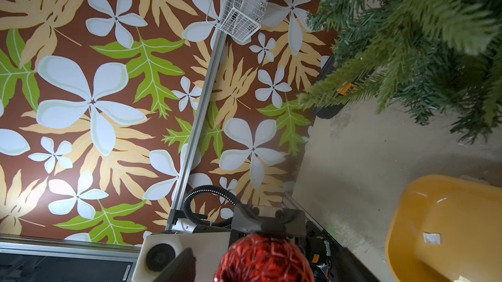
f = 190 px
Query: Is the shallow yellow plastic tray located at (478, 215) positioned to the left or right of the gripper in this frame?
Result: right
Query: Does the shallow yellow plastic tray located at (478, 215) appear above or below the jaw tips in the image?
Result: above
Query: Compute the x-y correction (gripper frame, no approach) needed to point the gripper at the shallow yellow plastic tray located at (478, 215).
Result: right: 0.299 m, down: 0.103 m
